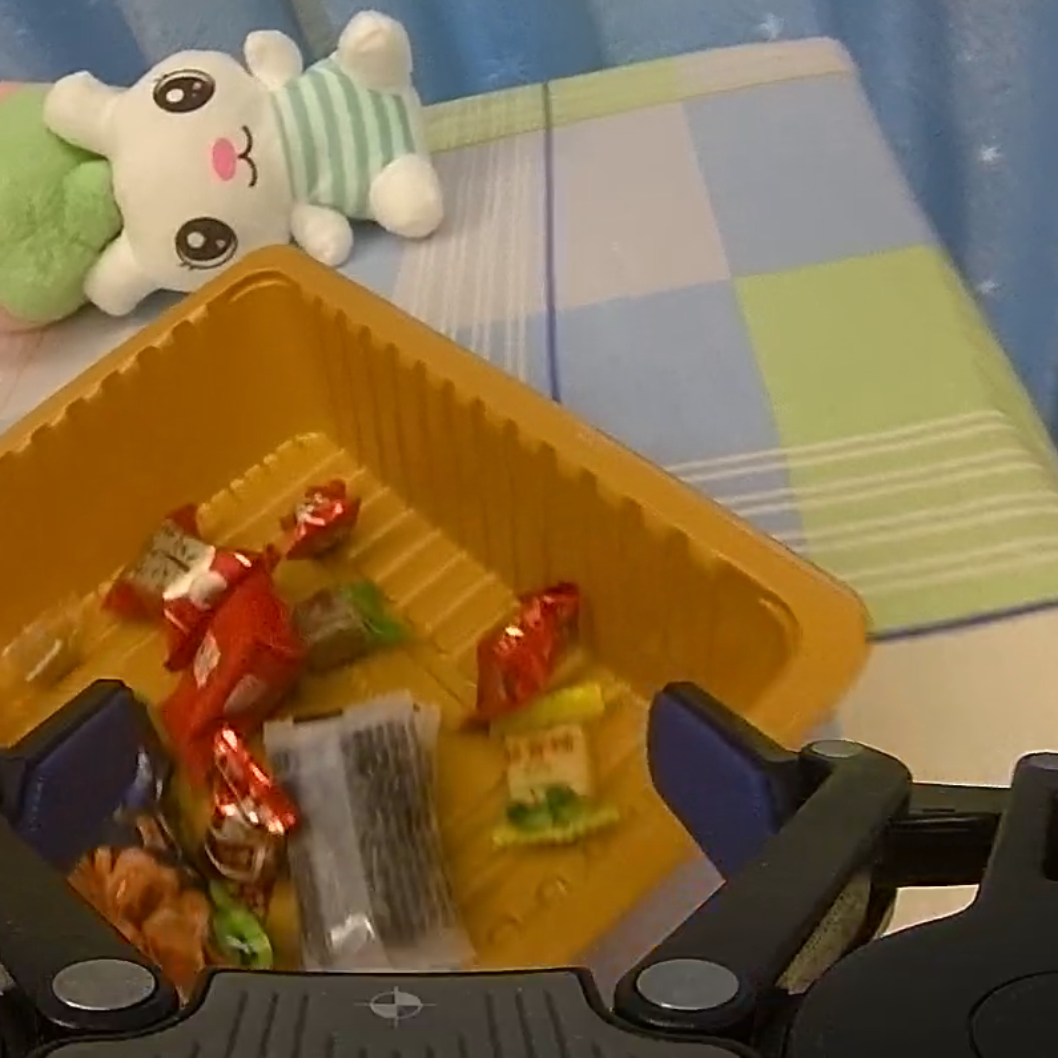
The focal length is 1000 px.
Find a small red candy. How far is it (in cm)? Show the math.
Location: (530, 651)
Opposite edges: (475, 703), (581, 596)
Apparent span = √((581 - 475)² + (703 - 596)²) = 151 px
Physical span ≈ 4.1 cm
Depth = focal length · physical span / apparent span = 1000 · 4.1 / 151 = 27.2 cm
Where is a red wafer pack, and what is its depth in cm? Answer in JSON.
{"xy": [237, 658], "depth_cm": 27.7}
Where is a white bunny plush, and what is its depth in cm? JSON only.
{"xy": [184, 178], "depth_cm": 44.8}
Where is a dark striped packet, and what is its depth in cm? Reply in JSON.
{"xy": [377, 824], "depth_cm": 23.9}
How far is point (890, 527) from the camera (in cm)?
27.0
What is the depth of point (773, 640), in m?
0.203
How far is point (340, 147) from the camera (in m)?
0.461
